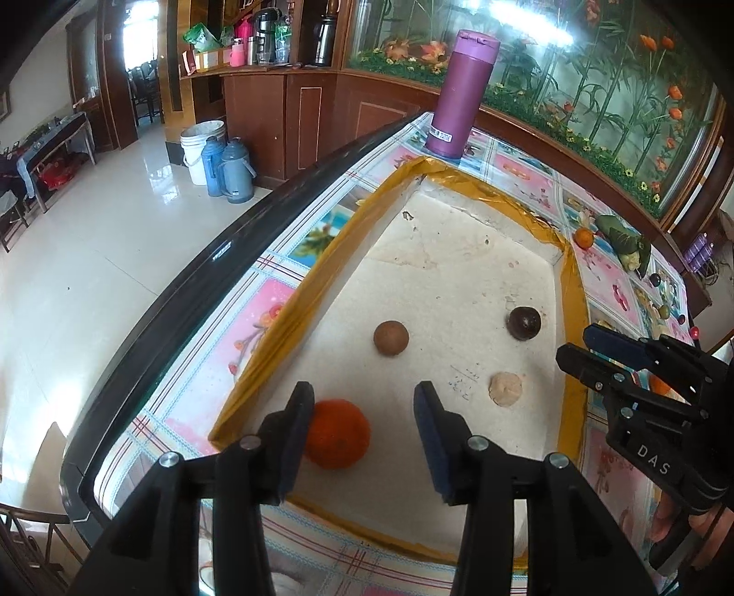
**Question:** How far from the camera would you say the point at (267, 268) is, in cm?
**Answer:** 19.8 centimetres

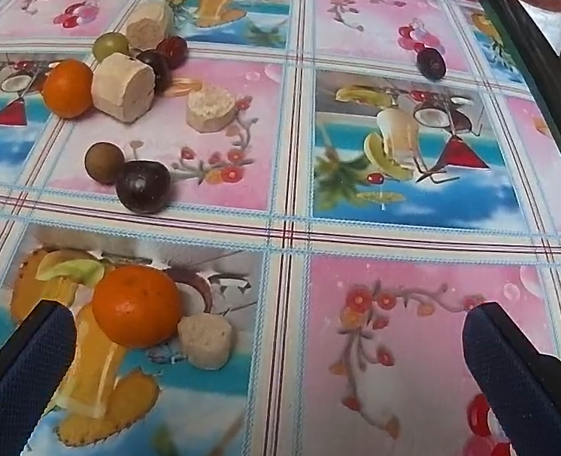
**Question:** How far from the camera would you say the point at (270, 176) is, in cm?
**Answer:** 24.3 centimetres

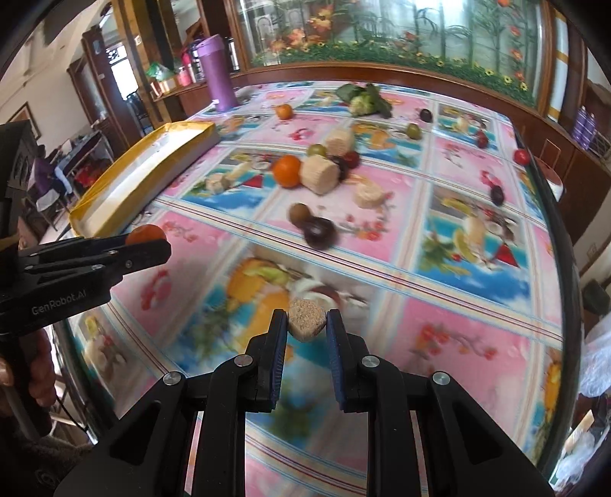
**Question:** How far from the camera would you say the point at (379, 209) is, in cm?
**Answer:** 21.5 centimetres

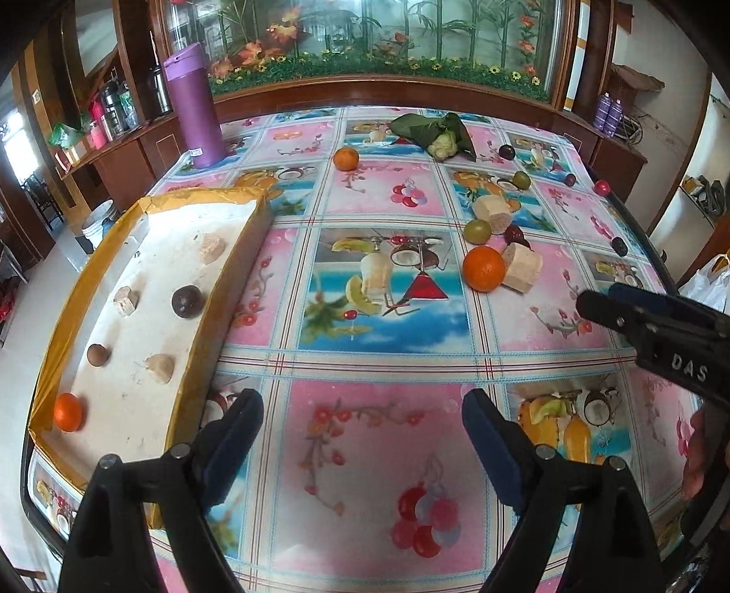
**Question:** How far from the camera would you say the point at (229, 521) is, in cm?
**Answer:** 11.5 centimetres

